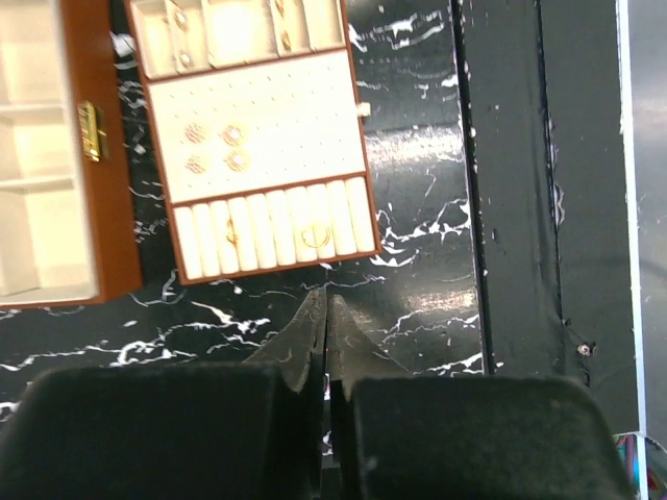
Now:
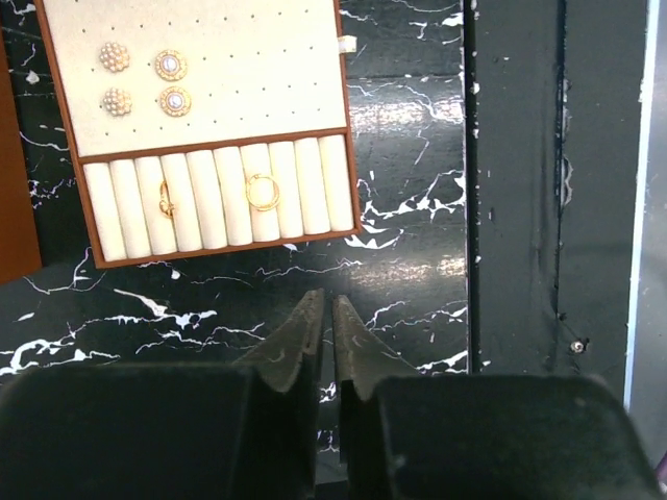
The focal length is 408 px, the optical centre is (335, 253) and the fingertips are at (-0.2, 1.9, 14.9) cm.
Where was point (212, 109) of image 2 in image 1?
[264, 164]
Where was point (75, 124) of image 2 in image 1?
[168, 180]
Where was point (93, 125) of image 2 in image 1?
[180, 180]
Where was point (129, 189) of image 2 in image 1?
[205, 225]
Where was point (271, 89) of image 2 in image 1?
[307, 146]
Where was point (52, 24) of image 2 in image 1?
[155, 113]
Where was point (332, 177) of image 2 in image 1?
[356, 210]
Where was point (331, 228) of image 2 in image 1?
[358, 250]
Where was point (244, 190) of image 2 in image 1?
[289, 222]
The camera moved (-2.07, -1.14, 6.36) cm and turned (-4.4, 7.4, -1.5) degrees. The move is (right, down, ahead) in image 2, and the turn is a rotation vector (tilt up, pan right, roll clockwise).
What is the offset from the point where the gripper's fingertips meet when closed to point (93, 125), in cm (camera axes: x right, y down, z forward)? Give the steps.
In image 1: (180, 180)
Lens distortion: small, but the shift is too small to rely on once the turn is undone
Estimated depth ≈ 21.7 cm
Right of the camera ≈ -13.0 cm
Down from the camera ≈ -6.9 cm
From the fingertips = (right, down, depth) − fingertips = (-13.0, -6.9, 21.7) − (-0.2, 1.9, 14.9) = (-12.8, -8.8, 6.8) cm
Would the fingertips close on that exact spot? no
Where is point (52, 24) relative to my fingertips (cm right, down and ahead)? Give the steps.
In image 1: (155, 113)
Lens distortion: small
With the camera's turn undone = (155, 113) rotated by (4.4, -7.4, 1.5) degrees = (85, 60)
Disparity in y = 60 − 24 = 36 px
Pixels from centre = 60 − 253 = -193 px
Depth = (focal length × move down − pixels from centre × move ahead) ÷ disparity = (408 × (-1.14) − (-193) × 6.36) ÷ 36 = (-465.12 − (-1227.48)) ÷ 36 = 762.36 ÷ 36 = 21.2 cm
Right of the camera ≈ -14.9 cm
Down from the camera ≈ -12.1 cm
From the fingertips = (right, down, depth) − fingertips = (-14.9, -12.1, 21.2) − (-0.2, 1.9, 14.9) = (-14.7, -14.0, 6.3) cm
Would the fingertips close on that exact spot? no
